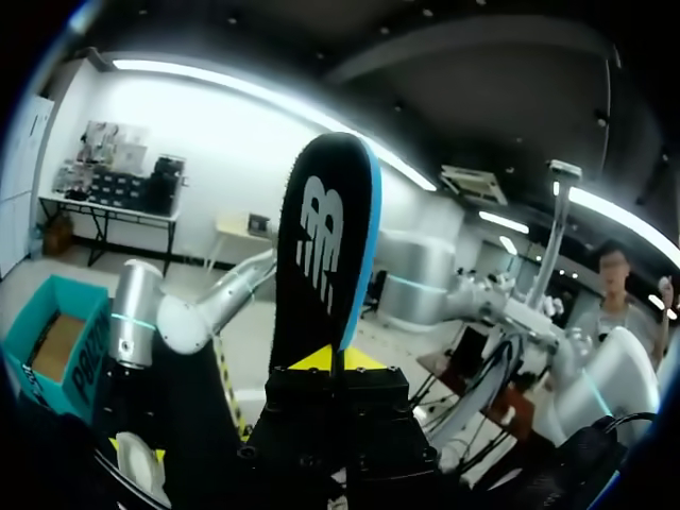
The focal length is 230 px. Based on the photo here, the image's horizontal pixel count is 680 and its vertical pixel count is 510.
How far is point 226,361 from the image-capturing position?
148.8 cm

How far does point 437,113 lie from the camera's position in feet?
8.592

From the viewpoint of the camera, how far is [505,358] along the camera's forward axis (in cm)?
48.0

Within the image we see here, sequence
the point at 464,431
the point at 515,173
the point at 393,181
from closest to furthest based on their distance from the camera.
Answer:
1. the point at 464,431
2. the point at 515,173
3. the point at 393,181

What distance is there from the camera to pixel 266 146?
8.724 ft

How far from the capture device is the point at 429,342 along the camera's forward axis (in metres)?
3.116

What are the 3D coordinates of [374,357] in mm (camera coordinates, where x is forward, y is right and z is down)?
(2314, 385, 1078)

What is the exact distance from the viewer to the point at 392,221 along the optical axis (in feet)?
14.617

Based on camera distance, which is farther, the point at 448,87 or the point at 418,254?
the point at 448,87

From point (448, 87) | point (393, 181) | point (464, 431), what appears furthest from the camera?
point (393, 181)

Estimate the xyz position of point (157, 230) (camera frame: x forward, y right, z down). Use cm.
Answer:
(218.5, -235.8, -39.6)

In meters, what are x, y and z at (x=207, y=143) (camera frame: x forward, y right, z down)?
(2.217, -1.683, -1.486)

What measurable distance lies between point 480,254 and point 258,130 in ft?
22.281

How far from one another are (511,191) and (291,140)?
143.61 inches

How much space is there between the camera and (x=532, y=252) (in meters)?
4.477

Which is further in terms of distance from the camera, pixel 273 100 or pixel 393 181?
pixel 393 181

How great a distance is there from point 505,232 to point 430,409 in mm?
5904

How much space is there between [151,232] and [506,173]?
5.148m

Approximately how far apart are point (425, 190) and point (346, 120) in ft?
9.064

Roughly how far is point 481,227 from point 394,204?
3.376 m

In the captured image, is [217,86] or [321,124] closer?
[217,86]

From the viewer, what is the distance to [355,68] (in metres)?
1.907

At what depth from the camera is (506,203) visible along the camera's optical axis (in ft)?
9.463
